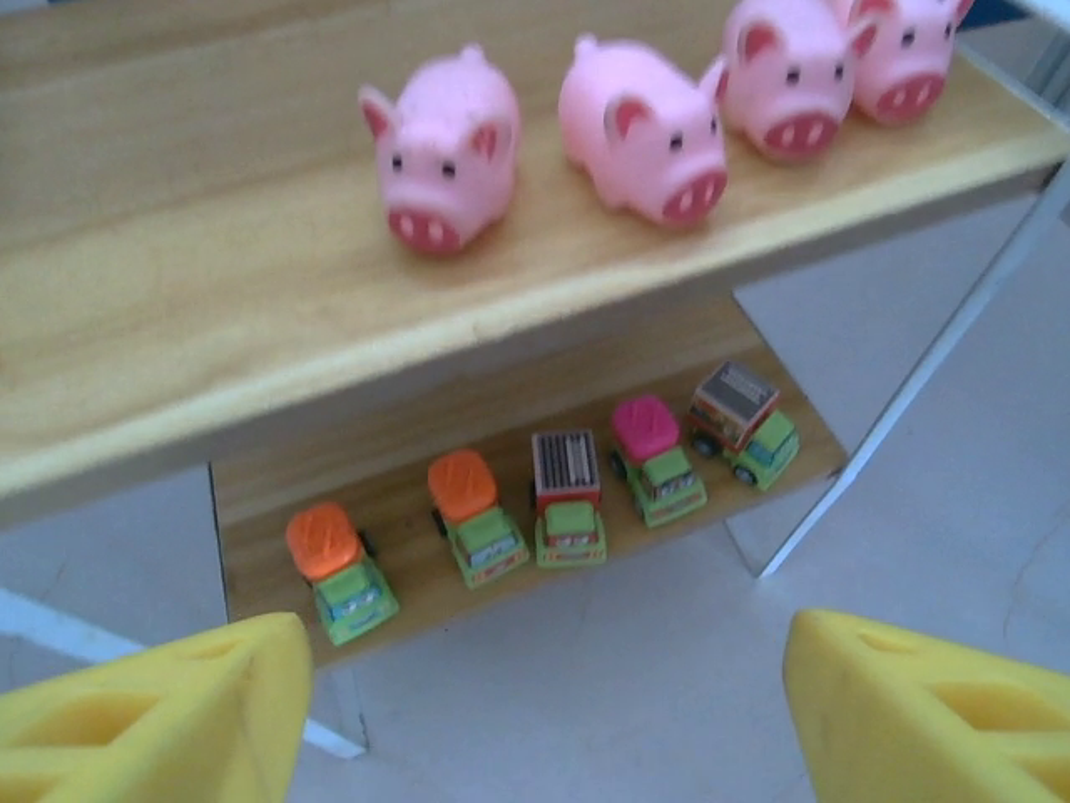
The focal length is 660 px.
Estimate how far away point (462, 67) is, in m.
0.150
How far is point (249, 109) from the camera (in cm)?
18.6
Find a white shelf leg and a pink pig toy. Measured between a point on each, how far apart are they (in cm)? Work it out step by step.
White shelf leg: at (1045, 213), depth ≈ 17.8 cm
Pink pig toy: at (447, 141), depth ≈ 13.5 cm
Difference in the image plane ≈ 15.8 cm
Depth difference = 17.8 - 13.5 = 4.3 cm
Total distance = sqrt(difference in the image plane^2 + depth difference^2) = sqrt(15.8^2 + 4.3^2) = 16.4 cm
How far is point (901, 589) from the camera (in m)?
0.436
